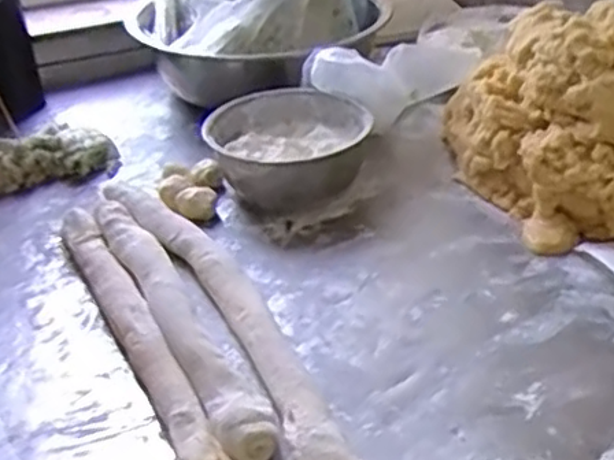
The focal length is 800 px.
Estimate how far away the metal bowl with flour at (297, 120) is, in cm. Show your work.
Opposite edges: (200, 131), (371, 131)
Physical span ≈ 20.3 cm
Span in the image = 371 − 200 = 171 px
Distance = focal length × physical span ÷ span in the image = 800 × 20.3 ÷ 171 = 95.0 cm
